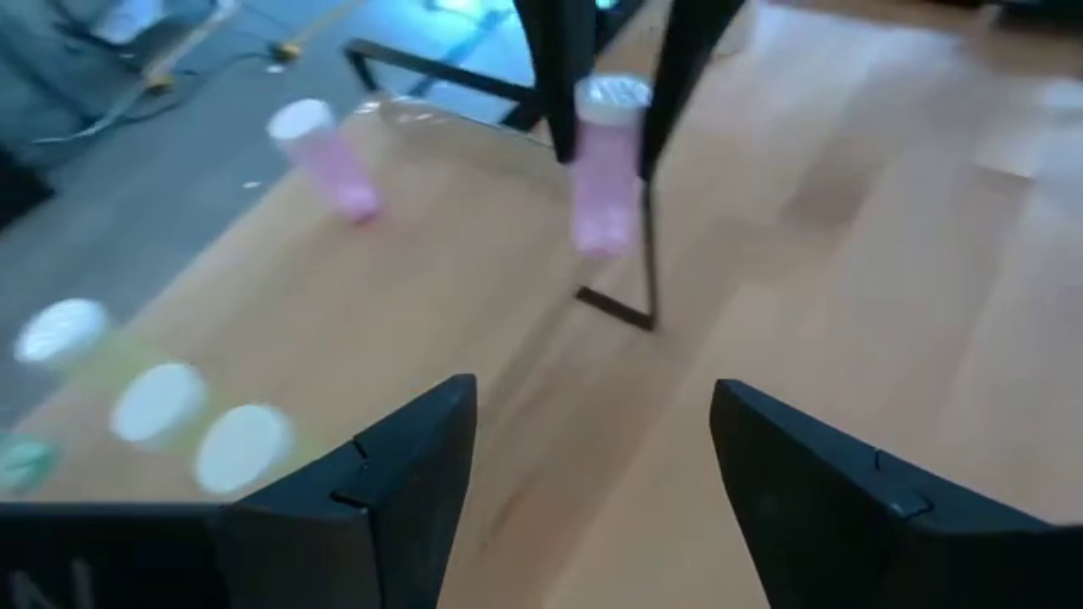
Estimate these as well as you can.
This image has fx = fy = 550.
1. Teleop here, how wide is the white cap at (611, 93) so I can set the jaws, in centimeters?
Around 2.3 cm
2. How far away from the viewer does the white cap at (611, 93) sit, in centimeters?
Around 16.7 cm
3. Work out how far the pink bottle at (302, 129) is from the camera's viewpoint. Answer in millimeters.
Around 242 mm
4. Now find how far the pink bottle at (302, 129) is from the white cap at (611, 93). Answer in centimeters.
Around 15.0 cm
